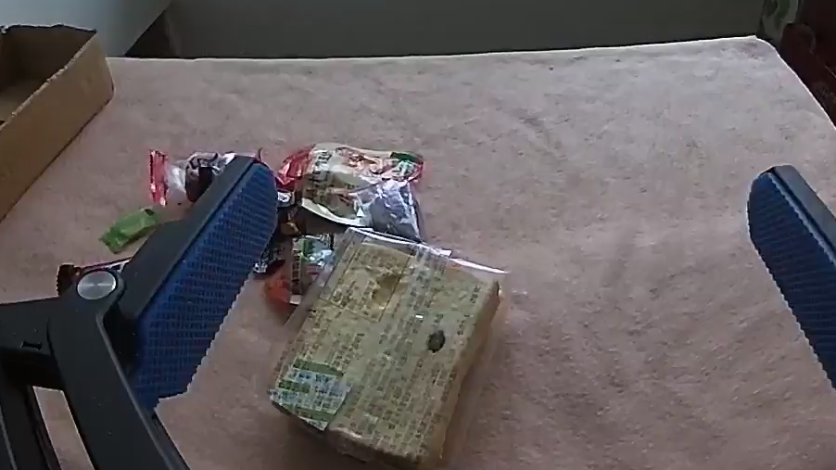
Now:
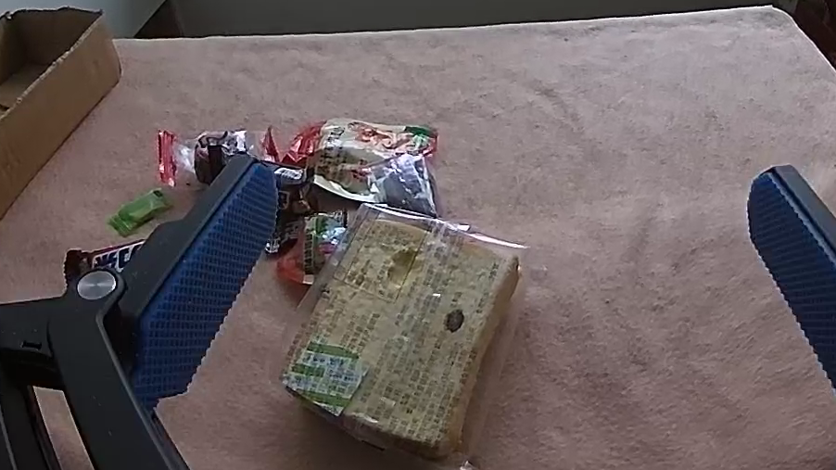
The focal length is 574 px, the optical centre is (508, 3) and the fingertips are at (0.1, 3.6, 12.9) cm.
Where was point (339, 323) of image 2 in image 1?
[325, 342]
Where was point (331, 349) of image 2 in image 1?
[316, 366]
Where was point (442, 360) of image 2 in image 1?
[424, 378]
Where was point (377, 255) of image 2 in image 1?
[362, 277]
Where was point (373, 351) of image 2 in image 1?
[357, 369]
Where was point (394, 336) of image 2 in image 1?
[377, 355]
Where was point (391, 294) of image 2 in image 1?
[375, 314]
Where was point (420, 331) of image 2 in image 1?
[403, 350]
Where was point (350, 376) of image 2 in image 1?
[335, 392]
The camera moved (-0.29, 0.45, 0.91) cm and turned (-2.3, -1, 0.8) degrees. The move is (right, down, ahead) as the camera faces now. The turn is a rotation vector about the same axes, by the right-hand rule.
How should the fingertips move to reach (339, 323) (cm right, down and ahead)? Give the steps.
Match in image 1: (325, 342)
Lens distortion: too large to triangulate
Estimated depth: about 21.4 cm
Right of the camera: about -7.4 cm
Down from the camera: about 14.0 cm
From the fingertips = (right, down, depth) - fingertips = (-7.4, 14.0, 21.4) - (0.1, 3.6, 12.9) = (-7.5, 10.4, 8.5) cm
Is that point where the fingertips would close? no
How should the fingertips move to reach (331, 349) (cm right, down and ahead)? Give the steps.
Match in image 1: (316, 366)
Lens distortion: too large to triangulate
Estimated depth: about 20.3 cm
Right of the camera: about -7.5 cm
Down from the camera: about 14.7 cm
From the fingertips = (right, down, depth) - fingertips = (-7.5, 14.7, 20.3) - (0.1, 3.6, 12.9) = (-7.6, 11.1, 7.4) cm
Is that point where the fingertips would close? no
